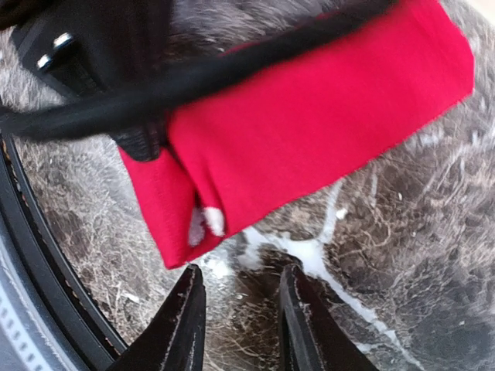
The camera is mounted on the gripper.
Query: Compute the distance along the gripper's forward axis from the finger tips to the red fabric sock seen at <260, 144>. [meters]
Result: 0.05m
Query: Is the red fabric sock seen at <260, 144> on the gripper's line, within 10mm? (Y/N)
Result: N
